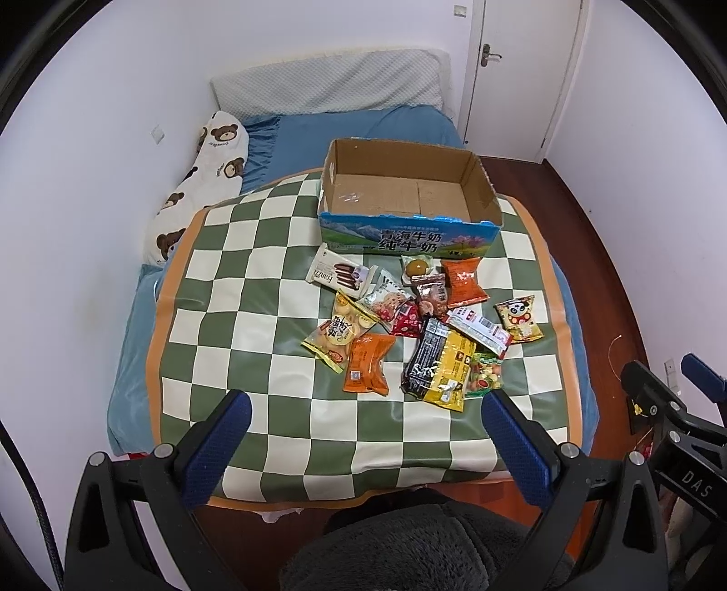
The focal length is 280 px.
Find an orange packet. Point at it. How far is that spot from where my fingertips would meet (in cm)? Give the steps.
Where the fingertips would meet: pixel (365, 381), depth: about 13.1 cm
Orange packet: pixel (367, 363), depth: about 43.0 cm
Forward = object depth - fingertip depth = 43.0 - 13.1 = 29.9 cm
Right of the fingertips: about 0.4 cm
Down from the fingertips: about 5.1 cm
Distance = sqrt(forward^2 + right^2 + down^2) = sqrt(29.9^2 + 0.4^2 + 5.1^2) = 30.3 cm
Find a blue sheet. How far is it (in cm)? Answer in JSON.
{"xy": [355, 122], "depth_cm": 130.7}
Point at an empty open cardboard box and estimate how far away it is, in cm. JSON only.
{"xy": [408, 195], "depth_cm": 55.2}
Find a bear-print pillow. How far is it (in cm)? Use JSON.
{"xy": [200, 182], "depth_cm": 103.8}
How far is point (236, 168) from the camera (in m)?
1.130
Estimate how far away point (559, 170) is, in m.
1.672
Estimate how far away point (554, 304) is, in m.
0.456
